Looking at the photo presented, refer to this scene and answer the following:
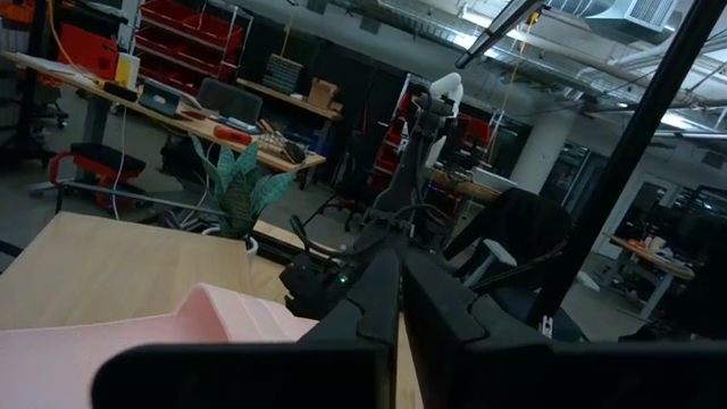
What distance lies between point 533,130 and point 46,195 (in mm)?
5070

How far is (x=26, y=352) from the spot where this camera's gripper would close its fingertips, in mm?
266

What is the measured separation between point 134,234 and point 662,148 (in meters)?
6.02

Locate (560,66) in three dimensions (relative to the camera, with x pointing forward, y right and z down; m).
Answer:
(4.549, 2.429, -1.764)

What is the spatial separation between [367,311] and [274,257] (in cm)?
75.4

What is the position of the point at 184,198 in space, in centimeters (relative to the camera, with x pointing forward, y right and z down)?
(274.4, -135.8, -7.2)

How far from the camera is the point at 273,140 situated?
2332mm

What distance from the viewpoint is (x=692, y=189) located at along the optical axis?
467.9 centimetres

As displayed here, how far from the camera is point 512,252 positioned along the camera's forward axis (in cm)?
220.9

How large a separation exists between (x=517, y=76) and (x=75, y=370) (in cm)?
539.4

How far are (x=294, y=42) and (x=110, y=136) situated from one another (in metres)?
2.64

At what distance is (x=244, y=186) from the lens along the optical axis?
0.57 meters

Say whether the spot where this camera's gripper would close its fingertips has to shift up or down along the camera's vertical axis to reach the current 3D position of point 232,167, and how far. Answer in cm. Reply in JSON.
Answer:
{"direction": "up", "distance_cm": 8.5}

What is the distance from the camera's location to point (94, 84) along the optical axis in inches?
81.22

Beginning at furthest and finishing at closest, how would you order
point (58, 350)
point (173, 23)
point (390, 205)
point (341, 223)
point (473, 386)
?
point (173, 23) > point (341, 223) > point (390, 205) > point (58, 350) > point (473, 386)

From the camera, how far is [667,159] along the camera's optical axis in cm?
472.3

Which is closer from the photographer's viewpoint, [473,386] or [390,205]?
[473,386]

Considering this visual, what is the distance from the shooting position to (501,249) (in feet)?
6.78

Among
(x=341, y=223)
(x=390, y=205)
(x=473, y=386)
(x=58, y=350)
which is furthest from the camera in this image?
(x=341, y=223)

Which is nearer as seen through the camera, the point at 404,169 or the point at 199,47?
the point at 404,169

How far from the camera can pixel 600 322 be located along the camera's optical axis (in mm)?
3733

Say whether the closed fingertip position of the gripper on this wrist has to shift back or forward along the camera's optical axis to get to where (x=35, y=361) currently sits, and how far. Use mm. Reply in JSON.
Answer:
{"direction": "forward", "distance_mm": 119}

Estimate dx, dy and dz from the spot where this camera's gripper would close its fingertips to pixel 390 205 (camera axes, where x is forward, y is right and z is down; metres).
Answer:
(0.446, 0.027, -0.023)

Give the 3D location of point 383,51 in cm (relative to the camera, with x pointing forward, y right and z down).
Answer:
(488.4, 23.4, -208.0)

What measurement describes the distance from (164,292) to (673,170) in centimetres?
607.2

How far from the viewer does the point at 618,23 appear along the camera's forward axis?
3.20 meters
